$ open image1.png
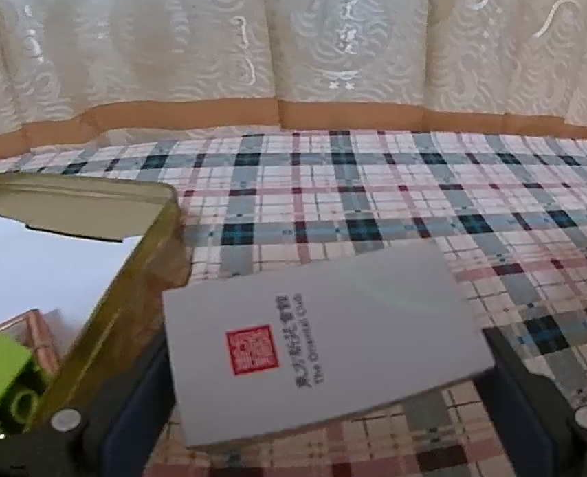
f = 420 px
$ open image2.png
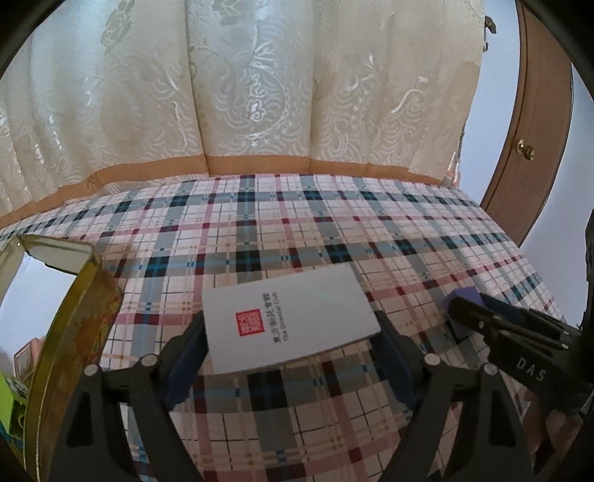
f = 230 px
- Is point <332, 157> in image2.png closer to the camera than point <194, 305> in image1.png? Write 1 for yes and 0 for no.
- 0
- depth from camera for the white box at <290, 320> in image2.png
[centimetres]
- 9.5 centimeters
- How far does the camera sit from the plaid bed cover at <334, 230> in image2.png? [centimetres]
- 23.7 centimeters
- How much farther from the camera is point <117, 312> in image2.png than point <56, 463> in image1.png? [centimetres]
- 7.7 centimeters
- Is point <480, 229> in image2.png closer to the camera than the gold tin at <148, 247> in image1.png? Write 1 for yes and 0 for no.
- 0
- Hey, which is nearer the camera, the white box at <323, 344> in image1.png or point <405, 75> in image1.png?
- the white box at <323, 344> in image1.png
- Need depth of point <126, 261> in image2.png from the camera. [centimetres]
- 17.7 centimeters
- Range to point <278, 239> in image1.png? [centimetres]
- 27.3 centimeters
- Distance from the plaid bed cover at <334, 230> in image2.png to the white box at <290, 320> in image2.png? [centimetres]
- 15.8 centimeters
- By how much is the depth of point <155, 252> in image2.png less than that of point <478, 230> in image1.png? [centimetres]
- 8.8 centimeters
